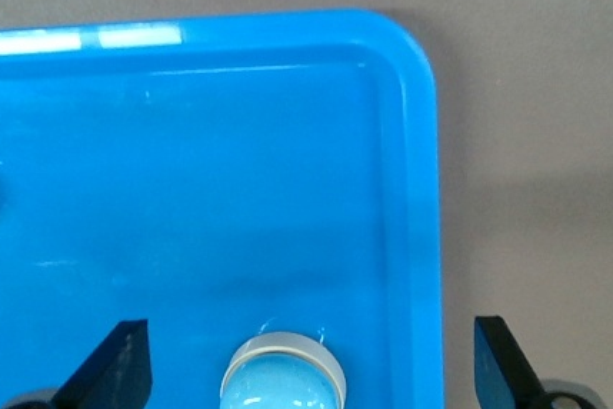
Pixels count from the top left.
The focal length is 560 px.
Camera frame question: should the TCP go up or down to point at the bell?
down

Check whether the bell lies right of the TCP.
nope

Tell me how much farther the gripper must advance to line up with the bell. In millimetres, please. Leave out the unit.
85

